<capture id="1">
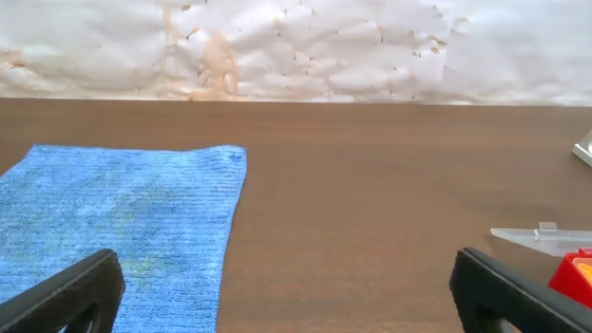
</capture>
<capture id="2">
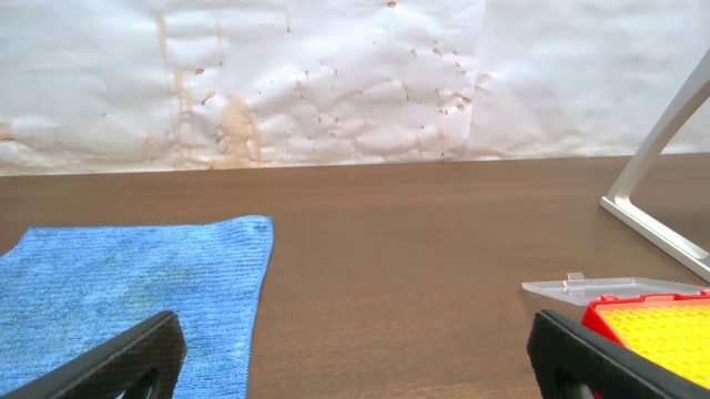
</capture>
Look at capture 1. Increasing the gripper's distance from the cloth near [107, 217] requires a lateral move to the right.
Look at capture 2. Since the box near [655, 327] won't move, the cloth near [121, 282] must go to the right in the image to meet it.
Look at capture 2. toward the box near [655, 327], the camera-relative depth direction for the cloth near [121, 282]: closer
